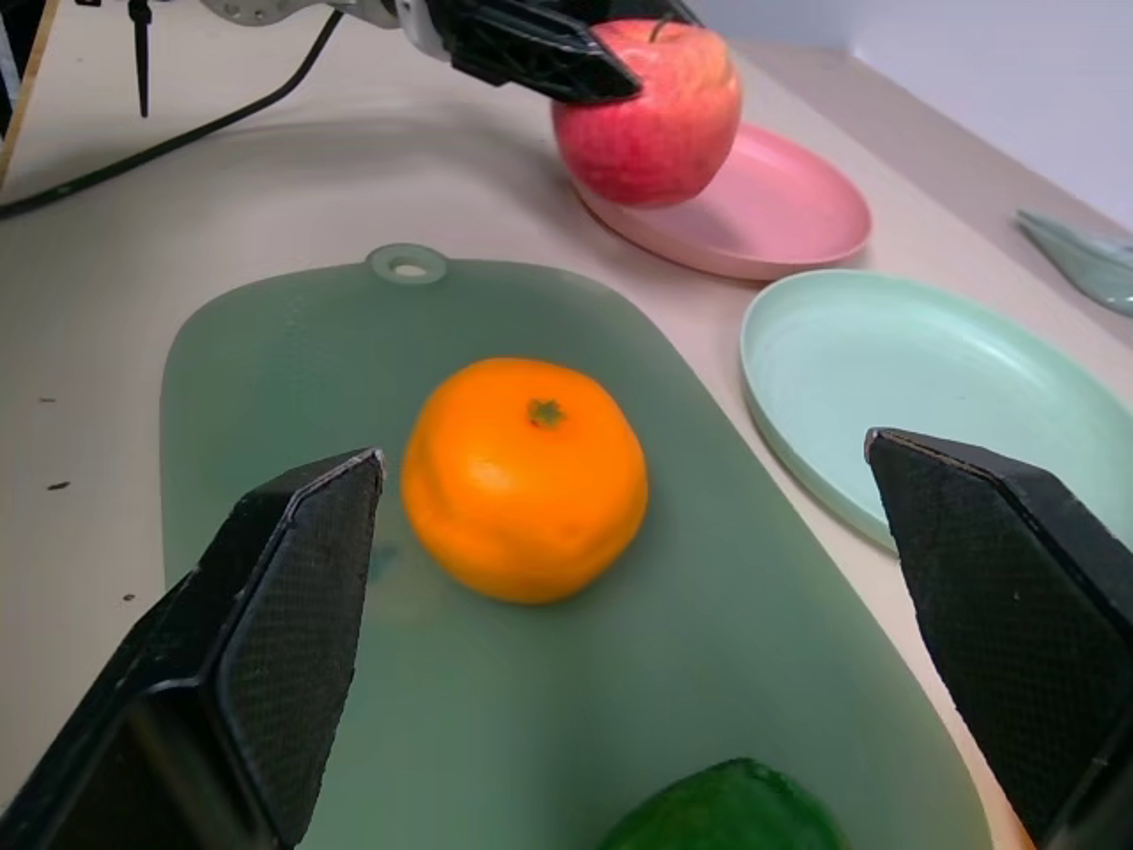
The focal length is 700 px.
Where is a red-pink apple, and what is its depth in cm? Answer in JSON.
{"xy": [650, 149], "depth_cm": 28.9}
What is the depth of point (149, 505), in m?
0.219
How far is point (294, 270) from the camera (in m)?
0.315
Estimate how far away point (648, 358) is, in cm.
31.9
